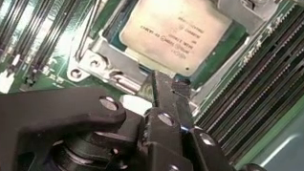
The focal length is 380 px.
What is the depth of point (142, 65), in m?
0.19
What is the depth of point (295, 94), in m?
0.20
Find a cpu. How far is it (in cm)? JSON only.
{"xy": [177, 31], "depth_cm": 17.7}
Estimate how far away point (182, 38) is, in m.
0.18
